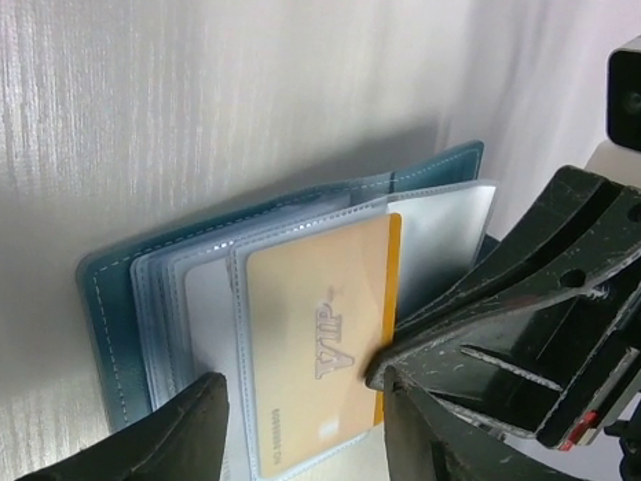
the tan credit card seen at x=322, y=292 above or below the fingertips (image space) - Above.
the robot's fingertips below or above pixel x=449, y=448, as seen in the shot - Above.
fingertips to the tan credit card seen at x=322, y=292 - 3.0cm.
